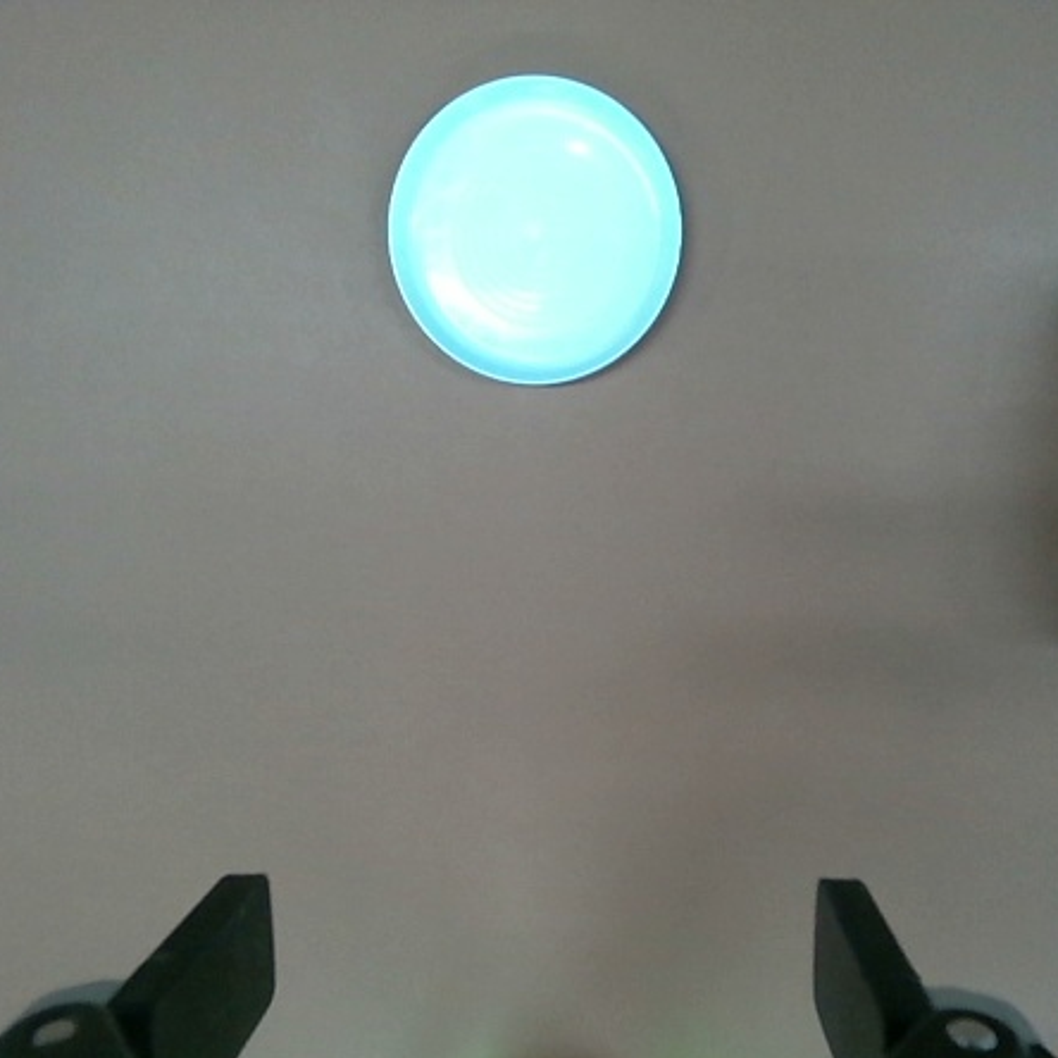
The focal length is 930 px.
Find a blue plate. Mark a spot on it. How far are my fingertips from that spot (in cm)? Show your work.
Where the fingertips would meet: at (542, 931), depth ≈ 16.4 cm
Blue plate: at (537, 215), depth ≈ 58.9 cm
Forward = object depth - fingertip depth = 58.9 - 16.4 = 42.5 cm
Right of the fingertips ≈ -3.0 cm
Down from the fingertips ≈ -29.7 cm
Straight-line distance = √(forward² + right² + down²) = √(42.5² + (-3.0)² + (-29.7)²) = 51.9 cm
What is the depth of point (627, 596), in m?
0.645
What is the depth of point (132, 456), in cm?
63.6
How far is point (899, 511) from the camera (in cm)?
62.6
